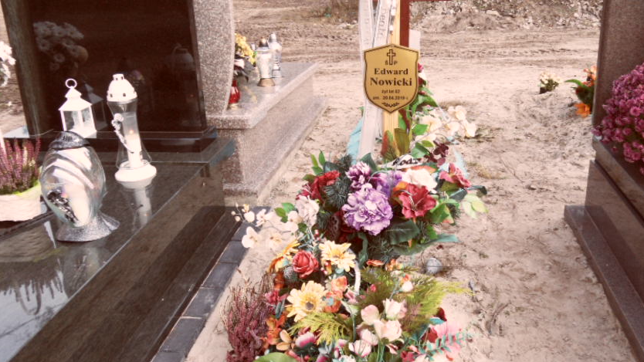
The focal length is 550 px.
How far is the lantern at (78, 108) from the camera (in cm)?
290.9
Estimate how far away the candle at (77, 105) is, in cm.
290.9
